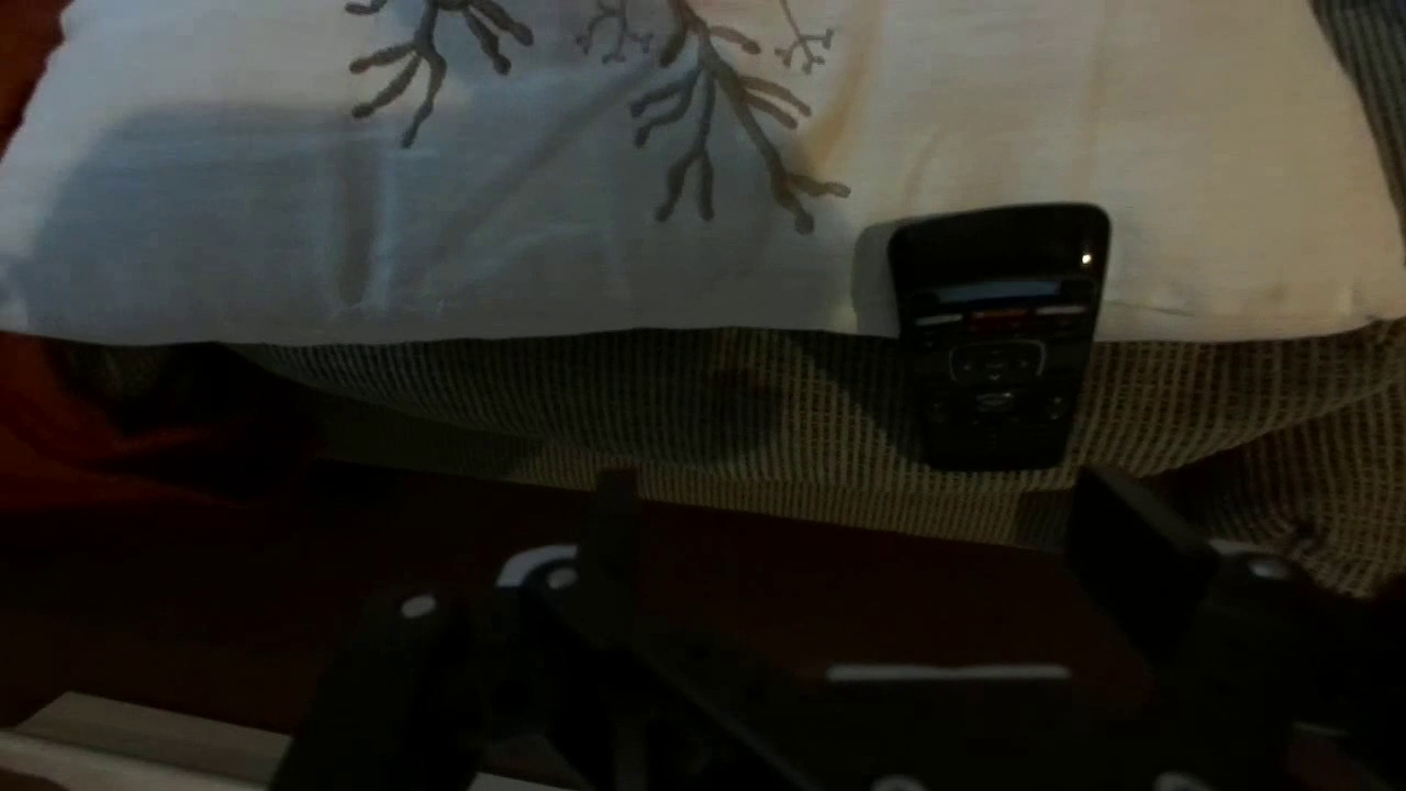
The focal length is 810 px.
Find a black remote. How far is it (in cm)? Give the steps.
Pixel: (994, 331)
Edge pixels: (906, 348), (1093, 333)
Apparent span = sqrt((1093 - 906)**2 + (348 - 333)**2) = 188 px
Actual span ~ 5.0 cm
Distance from the camera = focal length * actual span / apparent span = 810 * 5.0 / 188 = 21.5 cm
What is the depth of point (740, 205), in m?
0.221
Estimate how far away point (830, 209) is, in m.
0.222
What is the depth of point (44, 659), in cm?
53.7
